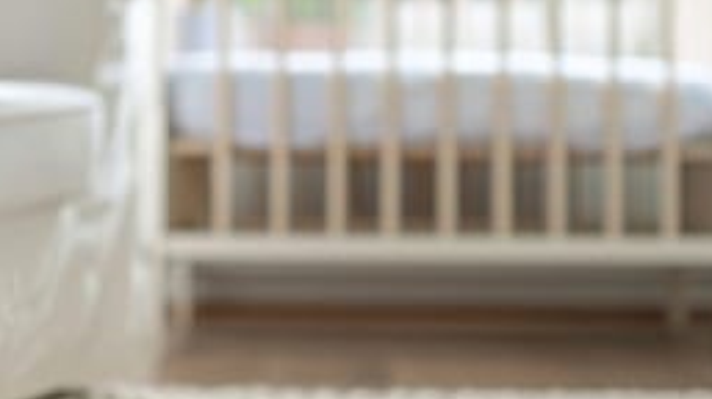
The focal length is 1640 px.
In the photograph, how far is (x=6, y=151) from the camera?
5.89 ft

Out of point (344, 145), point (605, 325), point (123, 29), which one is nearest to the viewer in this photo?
point (123, 29)

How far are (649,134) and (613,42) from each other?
0.53 ft

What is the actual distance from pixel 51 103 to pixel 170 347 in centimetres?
98

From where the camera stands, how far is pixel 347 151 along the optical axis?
9.10 feet

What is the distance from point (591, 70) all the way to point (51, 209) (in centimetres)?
110

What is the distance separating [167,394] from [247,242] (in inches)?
22.2

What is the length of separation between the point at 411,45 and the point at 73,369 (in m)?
1.80

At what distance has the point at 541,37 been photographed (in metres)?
3.65

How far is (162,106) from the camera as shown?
8.92ft

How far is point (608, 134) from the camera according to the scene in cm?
270

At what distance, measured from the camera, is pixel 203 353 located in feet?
9.04

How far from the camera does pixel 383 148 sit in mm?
2718

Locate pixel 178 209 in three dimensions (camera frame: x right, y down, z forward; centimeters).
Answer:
(-31, 2, 288)

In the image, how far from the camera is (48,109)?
190 cm

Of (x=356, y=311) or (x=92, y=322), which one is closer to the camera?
(x=92, y=322)

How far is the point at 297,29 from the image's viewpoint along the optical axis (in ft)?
11.8

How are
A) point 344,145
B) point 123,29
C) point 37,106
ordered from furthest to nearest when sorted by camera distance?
point 344,145 → point 123,29 → point 37,106

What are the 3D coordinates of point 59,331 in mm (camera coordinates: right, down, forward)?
(-368, 164, 2026)

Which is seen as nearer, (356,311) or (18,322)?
(18,322)

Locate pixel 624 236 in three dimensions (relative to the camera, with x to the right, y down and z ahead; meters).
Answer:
(0.44, 0.06, 2.75)

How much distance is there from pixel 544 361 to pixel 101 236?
843 mm
